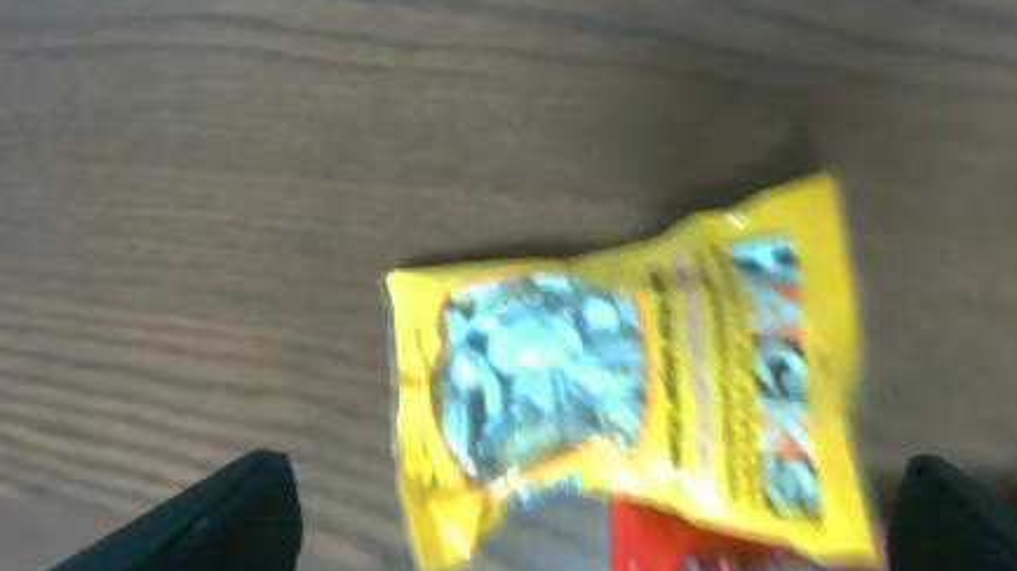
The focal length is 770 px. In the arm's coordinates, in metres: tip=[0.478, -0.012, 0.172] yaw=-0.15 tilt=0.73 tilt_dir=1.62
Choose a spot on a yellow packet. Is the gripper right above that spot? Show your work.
Yellow packet: pixel (632, 370)
Spot straight below the gripper: (660, 457)
Gap right in the picture: about -0.009 m
Gap up in the picture: about 0.026 m
Picture right, in the arm's axes = (cos(yaw), sin(yaw)) = (cos(-0.15), sin(-0.15)) = (0.989, -0.149)
Picture up, in the arm's axes = (-sin(yaw), cos(yaw)) = (0.149, 0.989)
Move = gap right * picture right + gap up * picture up = -0.009 * (0.989, -0.149) + 0.026 * (0.149, 0.989) = (-0.005, 0.027) m
New position = tip + move = (0.478, -0.012) + (-0.005, 0.027) = (0.473, 0.015) m
Length of the move = sqrt((-0.005)^2 + 0.027^2) = 0.027 m
Lined up (within 0.02 m)? 0.027 >= 0.02, so no
